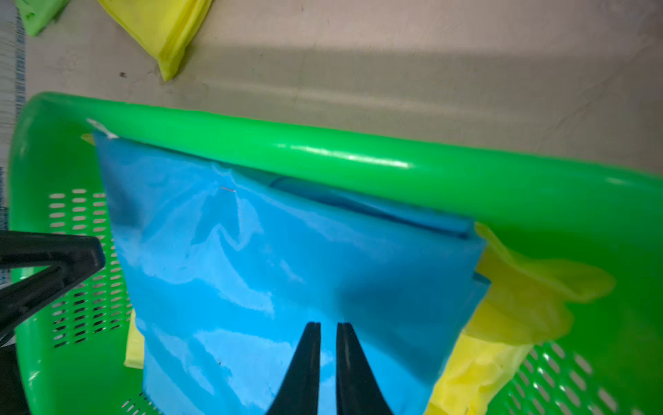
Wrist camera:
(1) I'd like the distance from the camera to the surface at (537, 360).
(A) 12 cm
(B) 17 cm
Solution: A
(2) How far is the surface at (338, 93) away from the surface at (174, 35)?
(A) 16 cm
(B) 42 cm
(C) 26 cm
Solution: A
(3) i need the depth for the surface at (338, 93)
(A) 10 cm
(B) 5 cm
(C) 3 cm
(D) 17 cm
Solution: D
